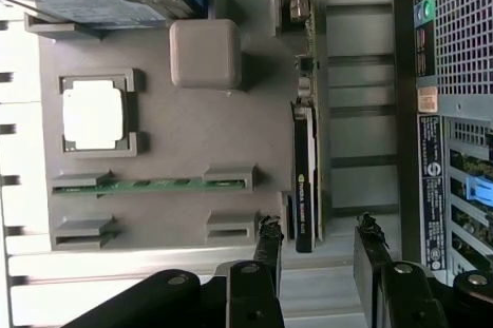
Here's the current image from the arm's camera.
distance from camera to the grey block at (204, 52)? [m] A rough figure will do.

0.18 meters

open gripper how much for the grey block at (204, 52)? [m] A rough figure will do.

0.03 meters

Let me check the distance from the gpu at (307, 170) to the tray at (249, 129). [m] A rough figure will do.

0.09 meters

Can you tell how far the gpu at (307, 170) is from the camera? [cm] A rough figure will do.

25 centimeters

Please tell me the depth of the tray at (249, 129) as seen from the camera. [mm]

320 millimeters

